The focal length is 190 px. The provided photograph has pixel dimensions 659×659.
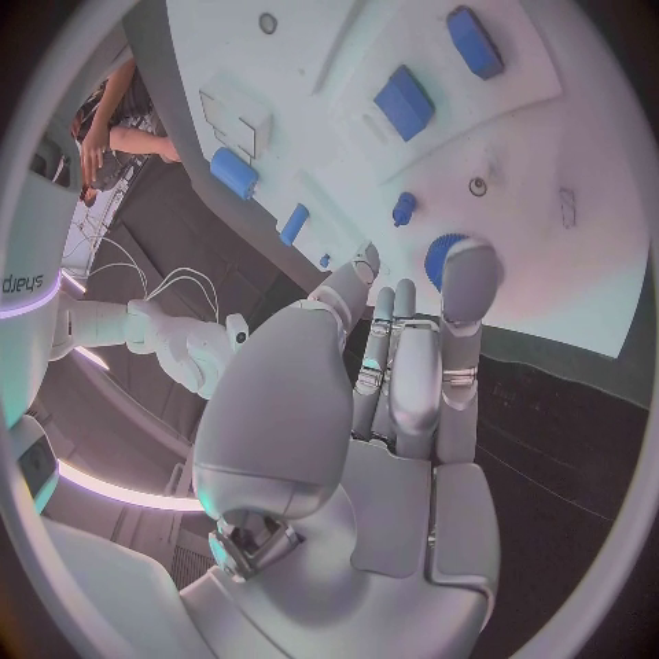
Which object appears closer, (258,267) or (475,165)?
(475,165)

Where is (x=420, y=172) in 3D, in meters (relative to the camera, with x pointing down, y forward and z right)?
(-0.080, 0.093, 0.056)

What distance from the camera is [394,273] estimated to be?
0.219m

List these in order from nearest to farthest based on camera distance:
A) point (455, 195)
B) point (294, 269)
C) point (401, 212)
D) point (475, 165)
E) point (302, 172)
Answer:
1. point (475, 165)
2. point (455, 195)
3. point (401, 212)
4. point (302, 172)
5. point (294, 269)

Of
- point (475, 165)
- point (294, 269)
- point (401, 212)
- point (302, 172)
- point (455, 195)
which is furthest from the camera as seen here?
point (294, 269)

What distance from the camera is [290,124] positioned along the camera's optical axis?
0.360ft

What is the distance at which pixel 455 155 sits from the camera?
6.9 cm

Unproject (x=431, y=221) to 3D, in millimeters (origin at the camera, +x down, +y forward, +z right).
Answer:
(-67, 120, 76)

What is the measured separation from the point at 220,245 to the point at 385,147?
1176 millimetres

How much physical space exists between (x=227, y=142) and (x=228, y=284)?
3.355 ft

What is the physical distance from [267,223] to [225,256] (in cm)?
83.6

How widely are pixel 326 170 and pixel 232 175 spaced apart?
5.21 inches

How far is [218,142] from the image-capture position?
163 millimetres

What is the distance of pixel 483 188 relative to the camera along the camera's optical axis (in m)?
0.062

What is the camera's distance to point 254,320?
43.18 inches

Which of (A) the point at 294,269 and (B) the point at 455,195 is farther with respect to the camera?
(A) the point at 294,269

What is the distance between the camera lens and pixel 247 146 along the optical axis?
0.126 meters

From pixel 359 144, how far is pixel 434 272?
0.332 ft

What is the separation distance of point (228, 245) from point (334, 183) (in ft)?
3.593

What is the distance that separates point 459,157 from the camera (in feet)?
0.224

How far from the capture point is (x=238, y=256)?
3.321 feet

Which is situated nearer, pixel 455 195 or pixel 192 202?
pixel 455 195

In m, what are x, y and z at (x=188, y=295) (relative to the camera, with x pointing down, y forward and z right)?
(-0.168, 0.909, -0.863)
